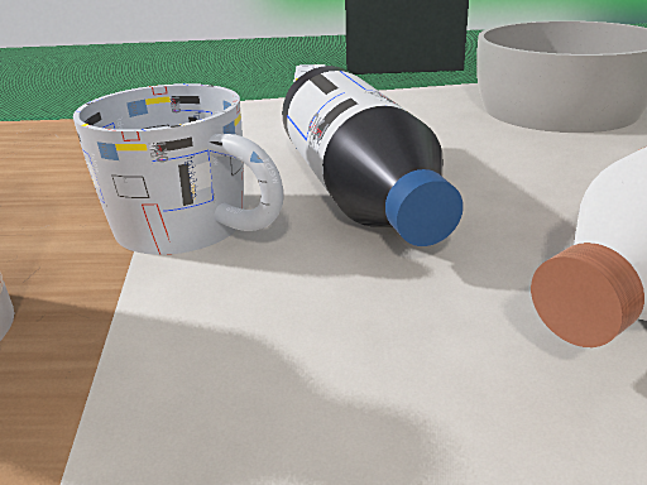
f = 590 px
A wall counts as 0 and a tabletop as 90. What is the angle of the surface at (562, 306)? Roughly 0°.
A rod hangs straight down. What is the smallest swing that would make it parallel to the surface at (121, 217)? Roughly 6°.
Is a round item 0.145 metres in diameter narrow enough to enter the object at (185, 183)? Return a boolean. False
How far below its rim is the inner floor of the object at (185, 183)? Roughly 0.060 metres.
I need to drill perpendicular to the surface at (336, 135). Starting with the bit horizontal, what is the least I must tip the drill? Roughly 40°.
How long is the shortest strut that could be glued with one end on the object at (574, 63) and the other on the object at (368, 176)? Roughly 0.102 metres.
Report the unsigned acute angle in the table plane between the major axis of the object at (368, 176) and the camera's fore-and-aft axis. Roughly 15°.
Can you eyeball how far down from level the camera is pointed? Roughly 29°.
